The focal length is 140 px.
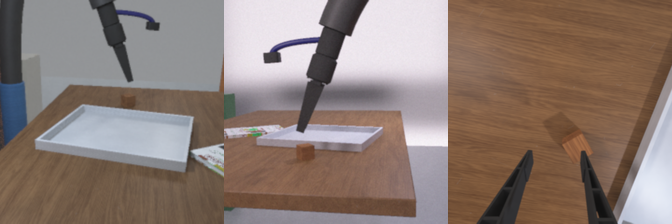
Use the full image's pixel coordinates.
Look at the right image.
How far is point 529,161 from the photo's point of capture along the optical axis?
13.8cm

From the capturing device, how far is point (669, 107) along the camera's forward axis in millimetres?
212

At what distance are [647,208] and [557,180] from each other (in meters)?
0.158

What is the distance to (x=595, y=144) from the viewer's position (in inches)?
8.74

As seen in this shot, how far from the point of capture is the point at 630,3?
8.10 inches

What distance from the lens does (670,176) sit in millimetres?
219

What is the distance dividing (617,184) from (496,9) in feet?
1.100

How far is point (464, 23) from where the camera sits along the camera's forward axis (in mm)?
215

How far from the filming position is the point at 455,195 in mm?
234

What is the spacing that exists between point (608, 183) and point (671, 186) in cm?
10.4

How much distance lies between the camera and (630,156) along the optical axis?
8.73 inches

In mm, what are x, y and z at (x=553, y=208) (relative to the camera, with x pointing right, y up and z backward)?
(-11, -162, -231)

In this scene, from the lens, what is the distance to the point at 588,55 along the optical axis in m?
0.213

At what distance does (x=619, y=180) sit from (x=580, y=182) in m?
0.066

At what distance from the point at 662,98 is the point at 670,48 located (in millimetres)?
81

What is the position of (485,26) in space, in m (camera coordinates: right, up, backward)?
(-0.112, 0.129, -0.215)

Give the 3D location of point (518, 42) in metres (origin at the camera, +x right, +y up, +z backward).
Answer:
(-0.063, 0.106, -0.215)
